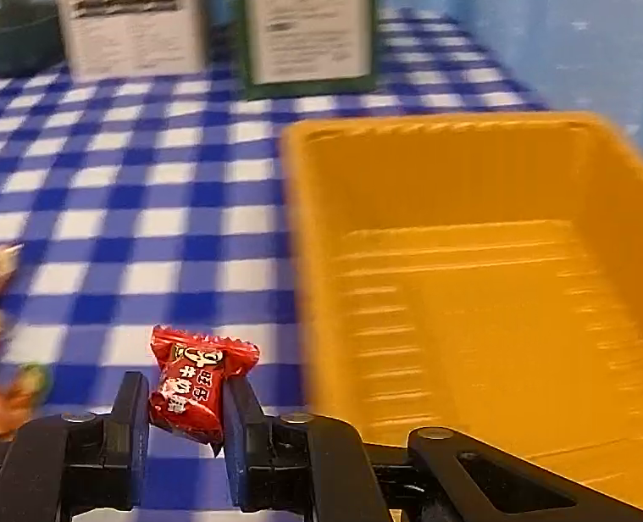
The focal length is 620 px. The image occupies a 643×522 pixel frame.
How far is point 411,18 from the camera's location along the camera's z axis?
751 millimetres

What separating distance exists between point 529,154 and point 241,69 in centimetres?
26.4

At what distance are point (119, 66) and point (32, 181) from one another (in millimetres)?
209

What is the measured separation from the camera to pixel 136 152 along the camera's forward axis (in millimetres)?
472

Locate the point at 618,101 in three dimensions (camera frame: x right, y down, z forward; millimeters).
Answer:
(447, -224, 844)

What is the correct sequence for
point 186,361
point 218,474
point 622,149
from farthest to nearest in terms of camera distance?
1. point 622,149
2. point 218,474
3. point 186,361

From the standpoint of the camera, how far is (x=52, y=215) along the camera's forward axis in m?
0.405

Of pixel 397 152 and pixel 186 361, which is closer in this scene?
pixel 186 361

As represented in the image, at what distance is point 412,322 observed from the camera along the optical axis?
0.336 meters

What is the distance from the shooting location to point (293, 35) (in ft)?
1.690

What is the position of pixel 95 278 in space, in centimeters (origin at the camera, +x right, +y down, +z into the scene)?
(-13.3, 1.1, 35.8)

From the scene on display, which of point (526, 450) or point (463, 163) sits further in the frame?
point (463, 163)

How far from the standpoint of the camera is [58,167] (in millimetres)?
454

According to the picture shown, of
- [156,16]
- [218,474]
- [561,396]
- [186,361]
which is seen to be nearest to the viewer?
[186,361]

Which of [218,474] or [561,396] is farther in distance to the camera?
[561,396]

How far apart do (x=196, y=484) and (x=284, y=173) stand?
9.85 inches

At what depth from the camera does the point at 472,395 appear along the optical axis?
11.75 inches

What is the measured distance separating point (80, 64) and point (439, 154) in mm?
404

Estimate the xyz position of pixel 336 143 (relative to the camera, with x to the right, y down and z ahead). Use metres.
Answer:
(0.010, -0.068, 0.370)

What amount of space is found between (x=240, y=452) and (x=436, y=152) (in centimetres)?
30.8

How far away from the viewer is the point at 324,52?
1.735 feet

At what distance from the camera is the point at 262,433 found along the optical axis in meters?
0.103

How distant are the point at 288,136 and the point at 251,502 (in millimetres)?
285
